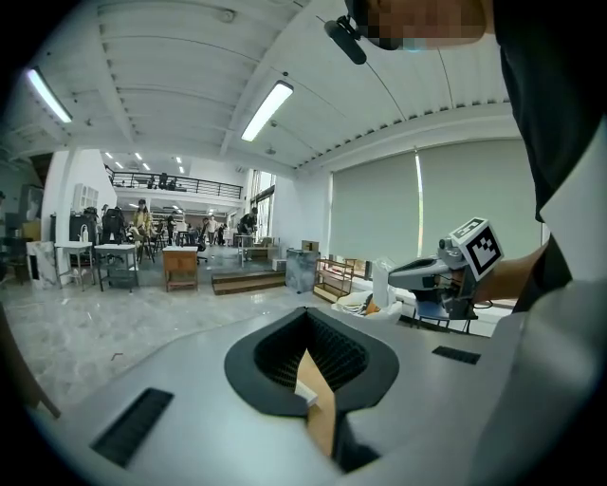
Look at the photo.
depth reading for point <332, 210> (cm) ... 310
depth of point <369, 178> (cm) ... 239
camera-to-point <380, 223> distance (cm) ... 228
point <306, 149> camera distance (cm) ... 276
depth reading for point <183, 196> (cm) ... 411
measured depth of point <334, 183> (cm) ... 304
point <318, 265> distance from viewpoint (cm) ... 294
